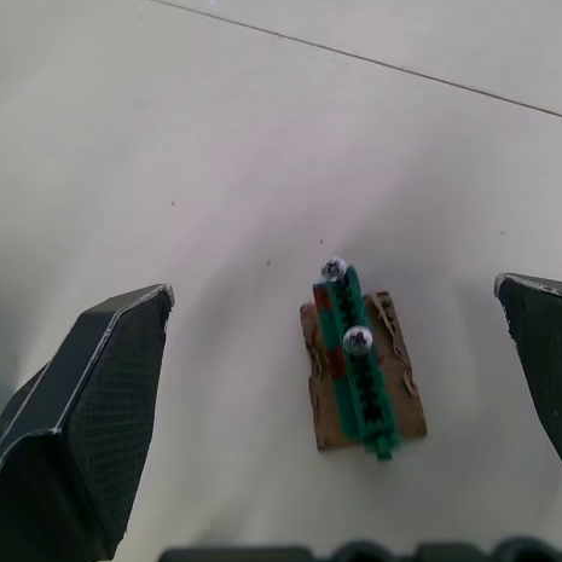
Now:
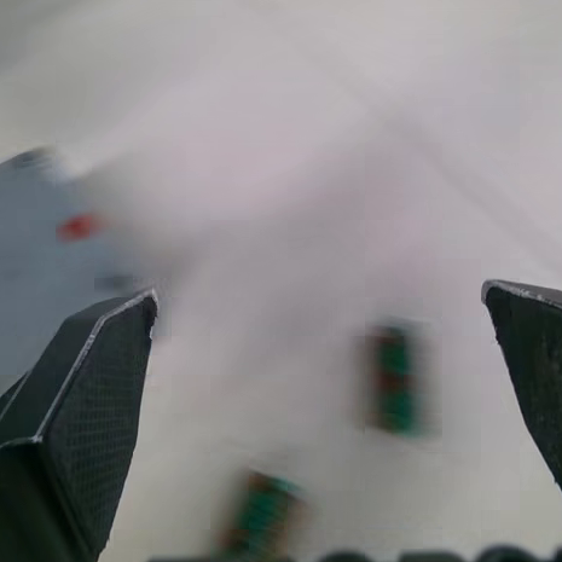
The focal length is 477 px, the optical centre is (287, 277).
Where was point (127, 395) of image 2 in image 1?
on the gripper
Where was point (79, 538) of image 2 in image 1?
on the gripper
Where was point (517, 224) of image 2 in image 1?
[428, 102]
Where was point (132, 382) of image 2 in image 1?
on the gripper
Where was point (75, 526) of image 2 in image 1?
on the gripper
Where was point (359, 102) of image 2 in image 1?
[202, 44]
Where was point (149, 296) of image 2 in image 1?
on the gripper
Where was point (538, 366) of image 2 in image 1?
on the gripper
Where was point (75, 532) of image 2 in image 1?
on the gripper
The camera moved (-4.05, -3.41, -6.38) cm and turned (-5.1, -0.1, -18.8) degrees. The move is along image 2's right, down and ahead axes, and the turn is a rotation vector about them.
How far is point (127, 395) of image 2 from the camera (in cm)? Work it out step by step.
Match in image 1: it moves with the camera, so can't triangulate
Depth by eye ≈ 8.3 cm
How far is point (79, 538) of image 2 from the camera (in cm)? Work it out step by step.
Match in image 1: it moves with the camera, so can't triangulate
Depth by eye ≈ 6.5 cm
